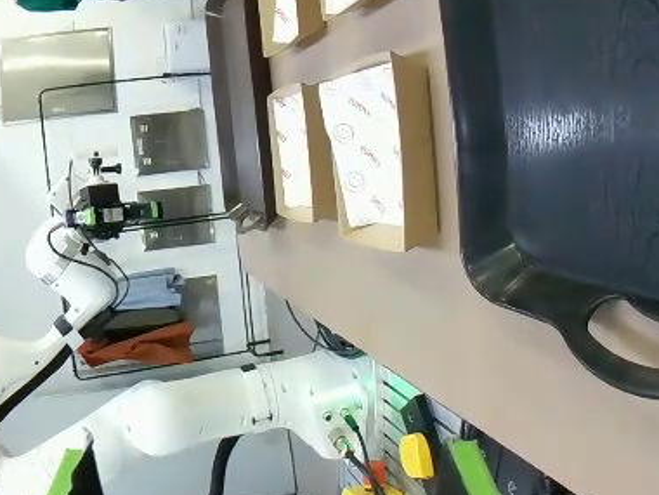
If I'm looking through this camera, how far away is the spot at pixel (x=7, y=252)? (in meters) Leave out the unit.
4.102
If I'm looking through this camera, how far away is the spot at pixel (x=548, y=195)? (in meters) Leave out the unit.
0.328
If I'm looking through this camera, how far away is the spot at pixel (x=536, y=410)? (in meters) Leave out the unit.
0.367
If I'm looking through this camera, how far away is the spot at pixel (x=319, y=372)? (in meters) Leave out the unit.
1.009
If I'm looking through this camera, how far away is the spot at pixel (x=337, y=377)? (in meters) Leave out the unit.
1.001
If I'm looking through this camera, how far away is the spot at pixel (x=148, y=129)? (in meters) Leave out the unit.
4.341
What is the depth value of the spot at pixel (x=557, y=353)? (in meters) Leave out the unit.
0.344
